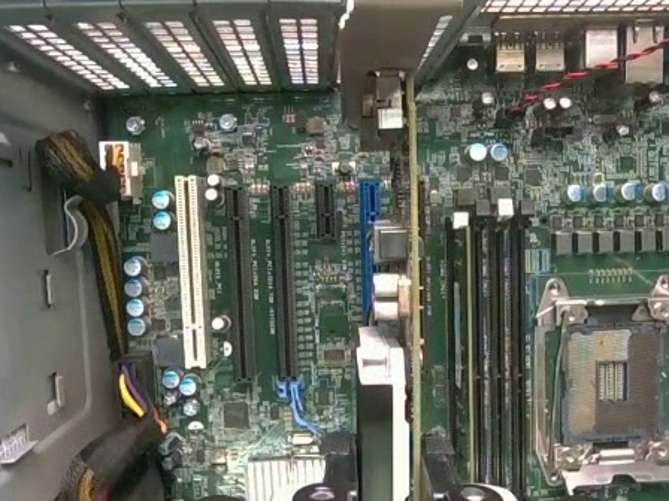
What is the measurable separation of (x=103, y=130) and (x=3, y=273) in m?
0.103

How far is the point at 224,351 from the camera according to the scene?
0.276 metres

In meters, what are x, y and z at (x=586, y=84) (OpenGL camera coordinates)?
(0.118, 0.078, -0.273)

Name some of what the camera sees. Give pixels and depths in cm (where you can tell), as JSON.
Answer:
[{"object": "bare CPU socket", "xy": [610, 382], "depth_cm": 28.1}, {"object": "motherboard", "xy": [253, 339], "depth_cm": 27.5}, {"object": "gpu", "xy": [399, 354]}]

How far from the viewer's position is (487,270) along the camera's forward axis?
27.7cm

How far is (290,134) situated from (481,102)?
88mm

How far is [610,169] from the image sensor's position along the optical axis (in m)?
0.278

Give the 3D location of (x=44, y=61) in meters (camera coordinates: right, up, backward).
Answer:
(-0.102, 0.066, -0.210)

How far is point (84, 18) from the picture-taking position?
0.174 metres

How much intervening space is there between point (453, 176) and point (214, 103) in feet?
0.378

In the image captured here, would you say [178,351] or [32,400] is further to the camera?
[178,351]

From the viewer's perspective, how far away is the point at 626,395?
0.280m

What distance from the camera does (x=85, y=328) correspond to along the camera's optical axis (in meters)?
0.250

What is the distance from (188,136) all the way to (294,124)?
4.9 cm

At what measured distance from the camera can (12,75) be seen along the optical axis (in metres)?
0.199

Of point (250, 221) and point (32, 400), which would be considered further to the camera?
point (250, 221)

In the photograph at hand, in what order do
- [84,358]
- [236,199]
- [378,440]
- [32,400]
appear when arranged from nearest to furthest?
[378,440] < [32,400] < [84,358] < [236,199]

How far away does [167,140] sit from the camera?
0.894ft
